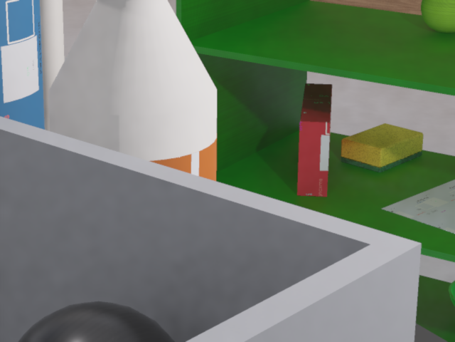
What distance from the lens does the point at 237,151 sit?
153.1 centimetres

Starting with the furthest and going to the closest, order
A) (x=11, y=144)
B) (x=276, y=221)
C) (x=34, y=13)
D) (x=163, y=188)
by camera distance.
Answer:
(x=34, y=13) > (x=11, y=144) > (x=163, y=188) > (x=276, y=221)

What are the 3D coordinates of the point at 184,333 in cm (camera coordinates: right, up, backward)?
(-1.3, -5.1, -37.5)

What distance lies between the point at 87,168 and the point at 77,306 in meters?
0.054

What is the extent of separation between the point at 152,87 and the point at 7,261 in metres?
0.081

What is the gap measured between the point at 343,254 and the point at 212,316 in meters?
0.058

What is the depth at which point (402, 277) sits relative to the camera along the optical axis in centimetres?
31.7

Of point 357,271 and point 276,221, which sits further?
point 276,221

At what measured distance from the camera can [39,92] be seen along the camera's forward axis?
52.3 cm

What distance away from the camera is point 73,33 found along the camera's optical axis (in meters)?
3.832

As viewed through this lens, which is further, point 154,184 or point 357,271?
point 154,184

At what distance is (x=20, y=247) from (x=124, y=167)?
6.6 cm

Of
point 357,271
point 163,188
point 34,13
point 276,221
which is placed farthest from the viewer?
point 34,13

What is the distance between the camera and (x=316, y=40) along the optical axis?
4.580ft

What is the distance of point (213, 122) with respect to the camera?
0.450 m

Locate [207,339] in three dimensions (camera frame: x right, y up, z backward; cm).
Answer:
(-0.5, -3.7, -26.7)

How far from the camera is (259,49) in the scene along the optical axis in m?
1.353

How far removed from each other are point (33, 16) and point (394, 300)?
251mm

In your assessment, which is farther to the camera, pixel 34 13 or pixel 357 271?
pixel 34 13

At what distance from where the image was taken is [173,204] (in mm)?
364

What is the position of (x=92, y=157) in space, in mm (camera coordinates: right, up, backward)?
(-43, 4, -383)

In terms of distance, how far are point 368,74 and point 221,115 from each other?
0.274 metres

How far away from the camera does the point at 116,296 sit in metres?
0.392
